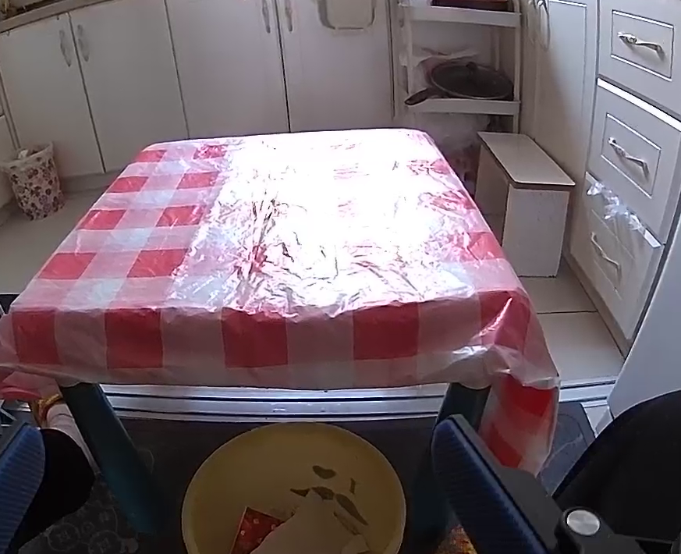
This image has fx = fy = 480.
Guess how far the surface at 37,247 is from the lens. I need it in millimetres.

Roughly 1359 mm.

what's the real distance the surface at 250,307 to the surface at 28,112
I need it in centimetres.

Close to 167.5 cm.

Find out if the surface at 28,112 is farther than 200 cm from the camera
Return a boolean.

False

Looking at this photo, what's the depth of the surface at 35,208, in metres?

Roughly 1.508 m from the viewpoint.

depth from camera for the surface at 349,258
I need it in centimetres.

It's 46.5 cm away.

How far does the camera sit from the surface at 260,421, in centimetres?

The depth is 80.4 cm.

